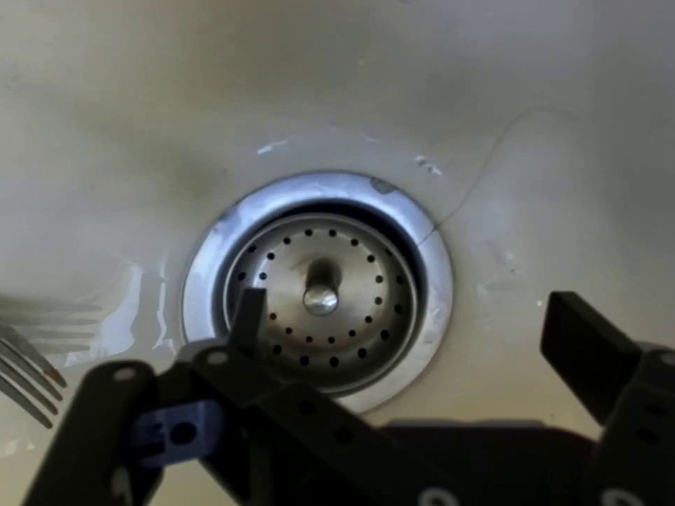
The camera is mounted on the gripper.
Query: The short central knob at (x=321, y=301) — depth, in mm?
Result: 210
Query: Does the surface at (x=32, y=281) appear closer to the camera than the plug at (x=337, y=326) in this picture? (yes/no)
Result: yes
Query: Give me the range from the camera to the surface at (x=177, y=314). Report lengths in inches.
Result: 7.7
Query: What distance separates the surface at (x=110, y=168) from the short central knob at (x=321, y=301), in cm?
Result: 9.4
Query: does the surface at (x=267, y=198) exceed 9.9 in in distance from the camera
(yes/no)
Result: no
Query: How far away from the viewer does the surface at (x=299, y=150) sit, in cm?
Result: 18.3
